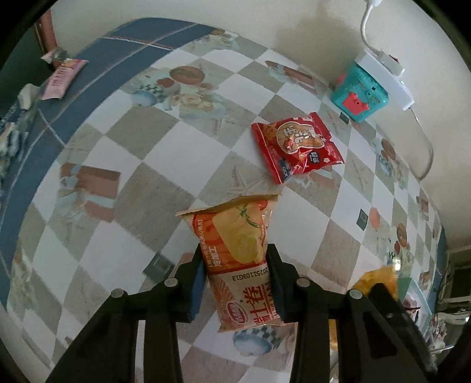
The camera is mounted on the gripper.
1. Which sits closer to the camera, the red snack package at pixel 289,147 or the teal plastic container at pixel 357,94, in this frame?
The red snack package.
